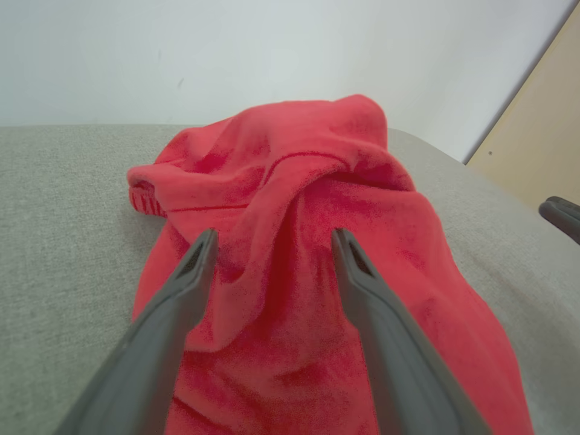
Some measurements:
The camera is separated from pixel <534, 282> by 12.3 in.
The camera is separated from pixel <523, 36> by 34.8 in.
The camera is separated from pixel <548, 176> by 36.0 in.
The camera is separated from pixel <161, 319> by 2.7 in.
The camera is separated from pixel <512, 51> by 35.6 in.
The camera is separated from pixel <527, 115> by 37.3 in.
